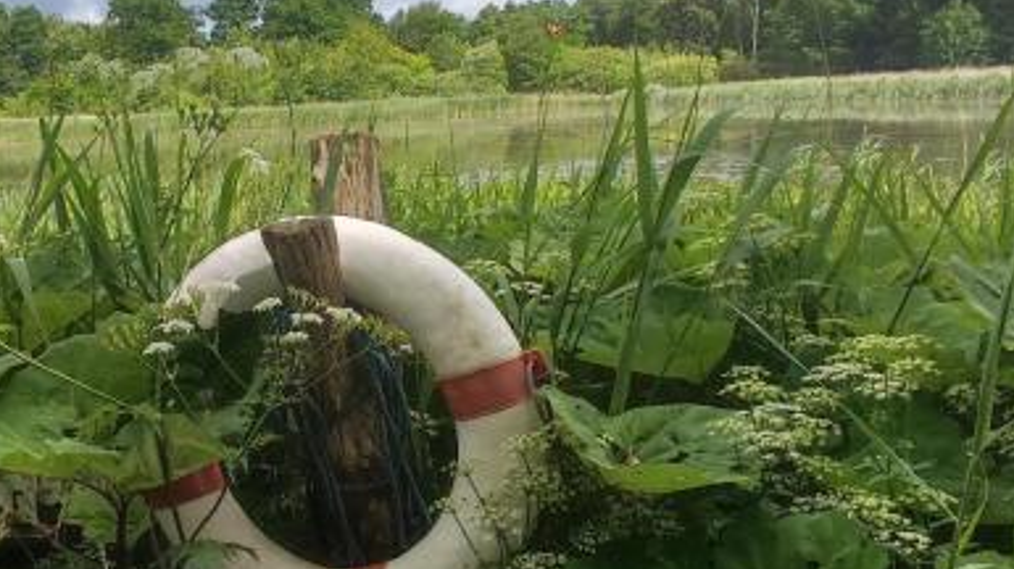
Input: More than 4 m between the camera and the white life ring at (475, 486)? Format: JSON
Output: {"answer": false}
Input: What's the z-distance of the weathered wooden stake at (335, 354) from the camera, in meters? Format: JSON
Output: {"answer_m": 2.215}
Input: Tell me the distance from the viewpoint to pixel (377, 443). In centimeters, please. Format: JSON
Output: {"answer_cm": 233.8}
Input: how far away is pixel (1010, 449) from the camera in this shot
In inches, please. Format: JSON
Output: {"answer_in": 77.2}
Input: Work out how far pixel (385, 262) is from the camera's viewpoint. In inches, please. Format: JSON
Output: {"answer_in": 87.9}
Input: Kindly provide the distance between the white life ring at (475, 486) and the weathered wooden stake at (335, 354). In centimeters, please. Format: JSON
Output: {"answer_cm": 34.5}
